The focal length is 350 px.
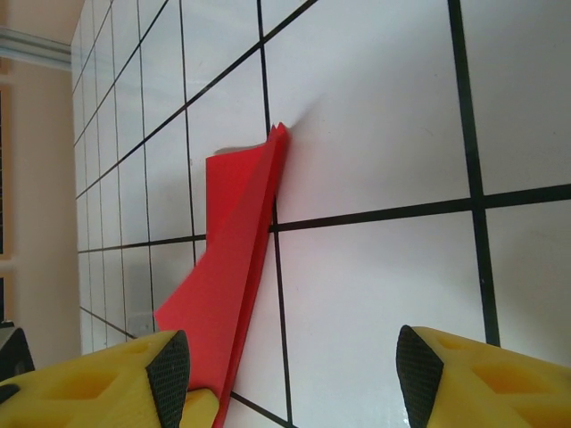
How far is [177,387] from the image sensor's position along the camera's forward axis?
0.086 meters

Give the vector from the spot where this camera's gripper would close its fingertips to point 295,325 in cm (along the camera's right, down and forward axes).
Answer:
(0.3, 1.8, 7.8)

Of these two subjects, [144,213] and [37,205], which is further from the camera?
[37,205]

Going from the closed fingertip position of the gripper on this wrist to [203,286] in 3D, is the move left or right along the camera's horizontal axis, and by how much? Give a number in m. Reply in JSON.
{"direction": "left", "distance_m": 0.051}

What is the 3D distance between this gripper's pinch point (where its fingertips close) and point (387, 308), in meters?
0.052

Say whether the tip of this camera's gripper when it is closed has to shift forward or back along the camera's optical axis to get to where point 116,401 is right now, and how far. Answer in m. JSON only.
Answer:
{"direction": "back", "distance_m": 0.034}

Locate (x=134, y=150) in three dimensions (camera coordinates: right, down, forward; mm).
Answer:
(-159, -71, 369)

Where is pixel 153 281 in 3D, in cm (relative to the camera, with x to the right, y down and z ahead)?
(-12.4, 6.0, 32.9)

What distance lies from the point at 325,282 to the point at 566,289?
8.6cm

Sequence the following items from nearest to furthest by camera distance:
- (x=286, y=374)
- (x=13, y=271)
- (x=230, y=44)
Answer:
(x=286, y=374)
(x=230, y=44)
(x=13, y=271)

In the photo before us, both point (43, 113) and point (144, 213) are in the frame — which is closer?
point (144, 213)

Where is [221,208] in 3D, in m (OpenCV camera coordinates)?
(-0.040, -0.006, 0.221)

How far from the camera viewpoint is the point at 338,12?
14.6 centimetres

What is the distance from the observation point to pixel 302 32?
163mm

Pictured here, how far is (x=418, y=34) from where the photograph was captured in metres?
0.119

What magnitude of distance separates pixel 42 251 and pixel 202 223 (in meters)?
0.581

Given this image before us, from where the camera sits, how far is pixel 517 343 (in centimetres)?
9.7

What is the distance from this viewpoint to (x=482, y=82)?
0.103m

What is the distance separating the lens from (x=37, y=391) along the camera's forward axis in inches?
2.47

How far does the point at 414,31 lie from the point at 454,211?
63 millimetres

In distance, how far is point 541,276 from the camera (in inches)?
3.65

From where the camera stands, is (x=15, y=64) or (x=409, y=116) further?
(x=15, y=64)

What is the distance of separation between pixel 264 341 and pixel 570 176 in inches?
6.07

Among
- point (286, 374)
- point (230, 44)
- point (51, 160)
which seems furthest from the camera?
point (51, 160)

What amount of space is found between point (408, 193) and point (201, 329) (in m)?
0.152

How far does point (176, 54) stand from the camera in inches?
10.94

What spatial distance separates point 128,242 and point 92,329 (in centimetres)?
26.1
